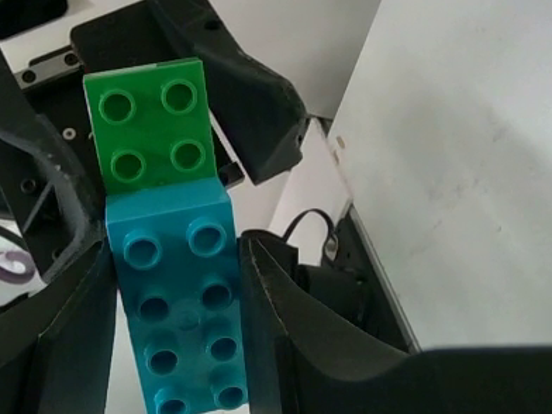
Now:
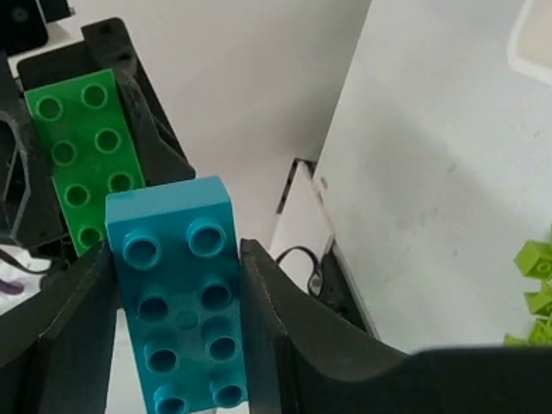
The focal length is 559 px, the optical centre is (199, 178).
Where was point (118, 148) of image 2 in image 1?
moved
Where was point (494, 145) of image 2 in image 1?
out of view
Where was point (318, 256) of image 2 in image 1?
[334, 220]
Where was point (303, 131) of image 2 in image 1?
[317, 86]
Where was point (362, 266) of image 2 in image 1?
[384, 235]
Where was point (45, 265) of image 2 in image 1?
hidden
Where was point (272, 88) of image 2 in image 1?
[287, 39]
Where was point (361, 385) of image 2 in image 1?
on the gripper
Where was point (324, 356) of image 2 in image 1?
on the gripper
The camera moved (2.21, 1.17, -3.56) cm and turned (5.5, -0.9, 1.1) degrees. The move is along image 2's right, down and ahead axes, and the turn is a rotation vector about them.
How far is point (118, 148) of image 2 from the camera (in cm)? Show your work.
In image 1: it moved, so can't triangulate
Depth by eye ~ 20.2 cm
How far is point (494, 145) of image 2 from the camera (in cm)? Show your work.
In image 1: out of view, so can't triangulate
Depth by eye ~ 36.1 cm
